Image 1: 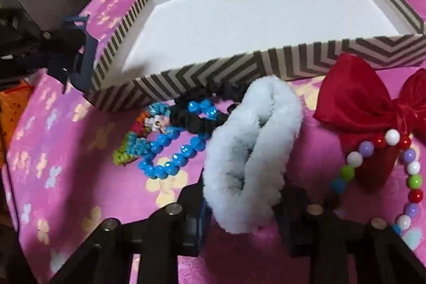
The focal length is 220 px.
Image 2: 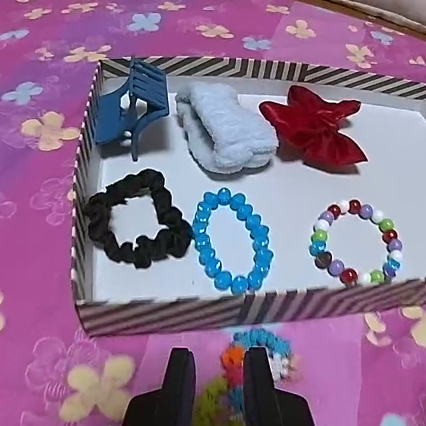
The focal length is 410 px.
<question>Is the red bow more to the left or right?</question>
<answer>right</answer>
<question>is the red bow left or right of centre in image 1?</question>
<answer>right</answer>
